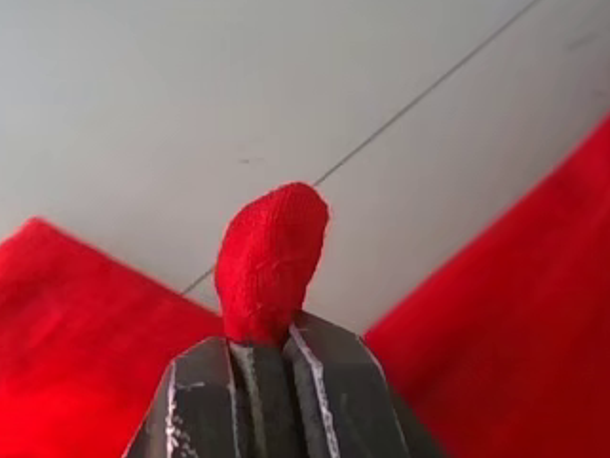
how about the surface at column 137, row 234, is it farther than 10 cm from the camera
Format: JSON
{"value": true}
how about the surface at column 255, row 137, is it farther than 30 cm from the camera
Format: JSON
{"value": false}
how about the surface at column 493, row 18, is it farther than 10 cm from the camera
Format: JSON
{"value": true}
